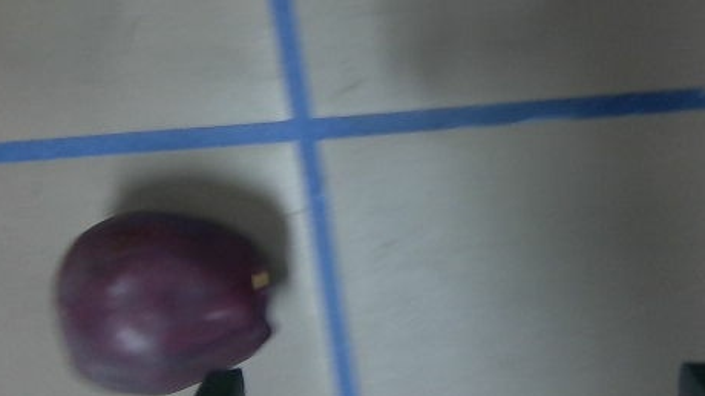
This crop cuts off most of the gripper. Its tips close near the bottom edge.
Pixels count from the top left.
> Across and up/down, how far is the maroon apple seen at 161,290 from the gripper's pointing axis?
left 108 millimetres, down 20 millimetres
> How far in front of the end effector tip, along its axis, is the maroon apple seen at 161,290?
115 millimetres
